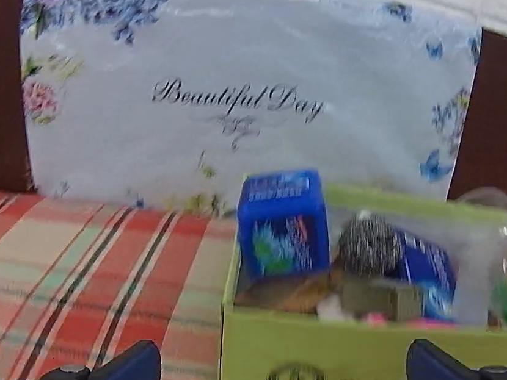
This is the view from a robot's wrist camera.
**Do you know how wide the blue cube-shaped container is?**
roughly 0.054 meters

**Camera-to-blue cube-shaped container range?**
Looks like 0.280 meters.

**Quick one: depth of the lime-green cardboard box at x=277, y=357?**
About 0.256 meters from the camera.

